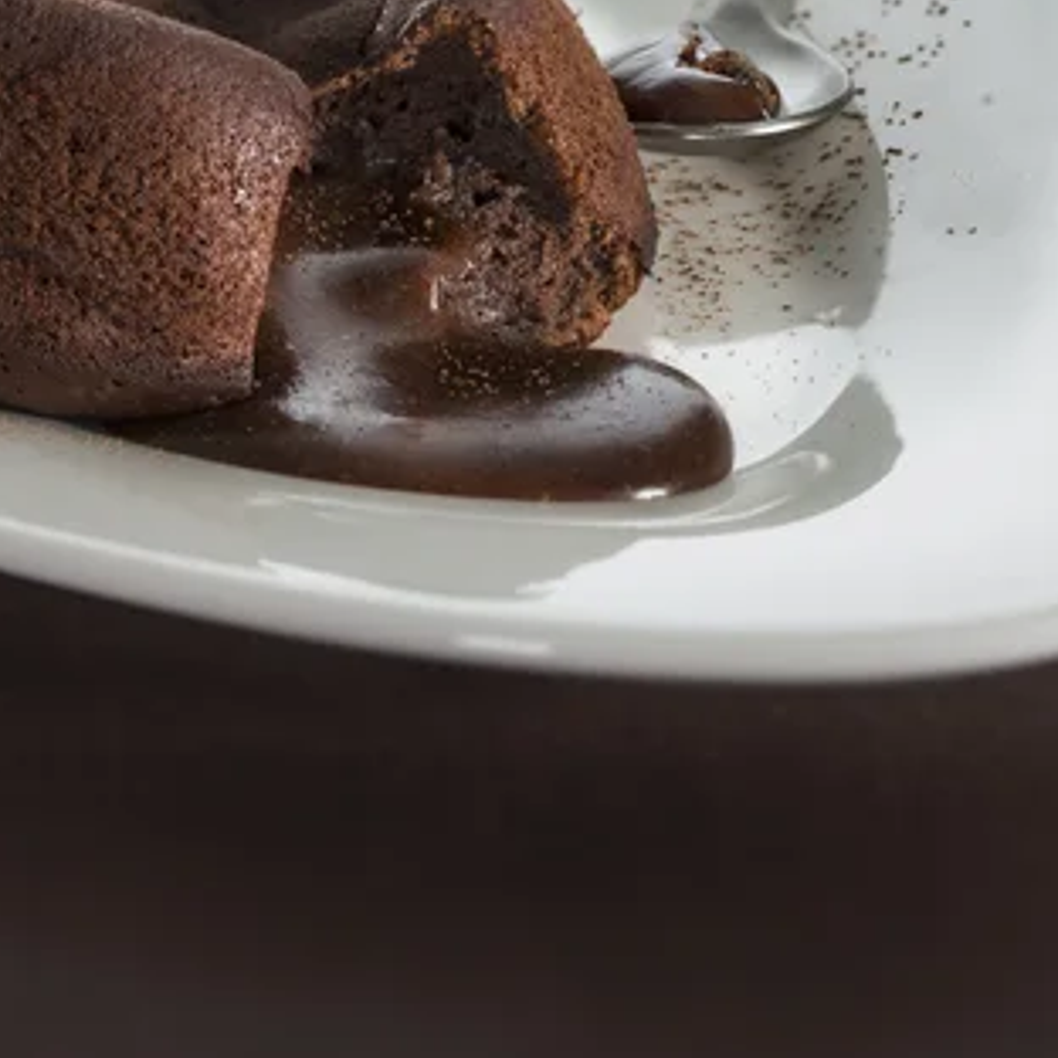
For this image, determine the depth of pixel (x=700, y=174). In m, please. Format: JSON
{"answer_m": 0.428}
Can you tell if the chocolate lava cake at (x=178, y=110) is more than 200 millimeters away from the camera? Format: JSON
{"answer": true}
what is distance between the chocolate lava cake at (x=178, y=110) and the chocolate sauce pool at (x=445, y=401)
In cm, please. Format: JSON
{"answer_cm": 3.4}
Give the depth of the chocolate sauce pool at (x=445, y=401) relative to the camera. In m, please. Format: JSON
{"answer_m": 0.376}
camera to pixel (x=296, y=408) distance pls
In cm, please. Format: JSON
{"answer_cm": 37.7}
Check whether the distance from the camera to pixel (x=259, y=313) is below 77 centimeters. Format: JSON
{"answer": true}
